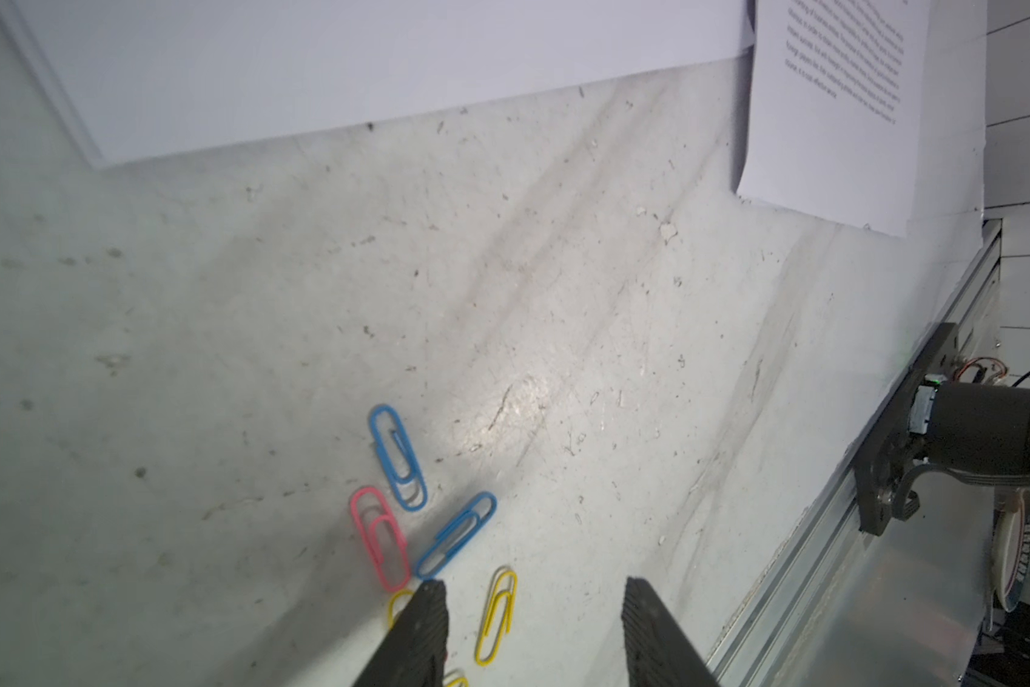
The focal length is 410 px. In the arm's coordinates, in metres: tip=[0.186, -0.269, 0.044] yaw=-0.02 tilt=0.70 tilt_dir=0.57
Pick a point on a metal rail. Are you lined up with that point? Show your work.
Metal rail: pixel (837, 523)
Where the gripper would land if it went straight down: (471, 543)
Gap right in the image: about 0.273 m
Gap up in the image: about -0.069 m (as if seen from straight overhead; perspective puts the point's pixel above the landing spot)
Image right, in the arm's axes = (cos(yaw), sin(yaw)) = (cos(-0.02), sin(-0.02)) = (1.000, -0.020)
Image up, in the arm's axes = (-sin(yaw), cos(yaw)) = (0.020, 1.000)
Move = gap right * image right + gap up * image up = 0.273 * (1.000, -0.020) + (-0.069) * (0.020, 1.000) = (0.272, -0.074) m
New position = tip + move = (0.186, -0.269) + (0.272, -0.074) = (0.458, -0.343) m
Length of the move = sqrt(0.272^2 + (-0.074)^2) = 0.282 m
Lined up (within 0.02 m)? 0.282 >= 0.02, so no
